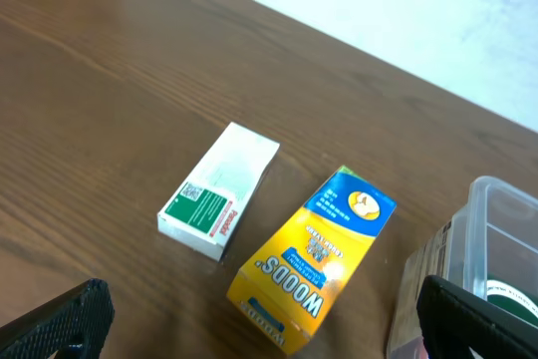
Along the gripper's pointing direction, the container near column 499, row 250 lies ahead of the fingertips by 0.123 metres.
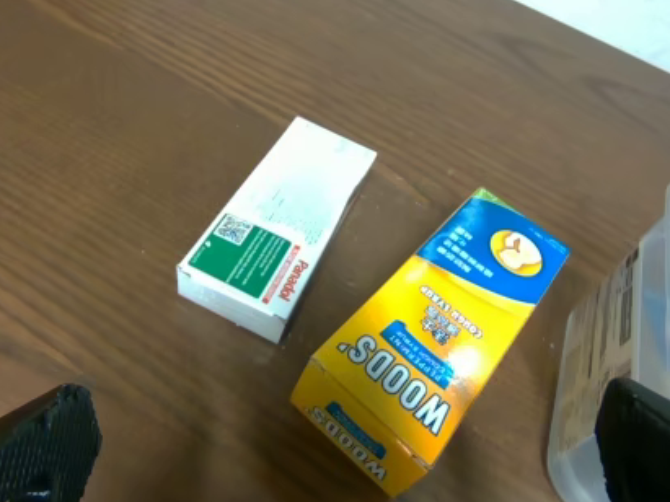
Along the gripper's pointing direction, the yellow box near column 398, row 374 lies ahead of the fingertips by 0.082 metres.
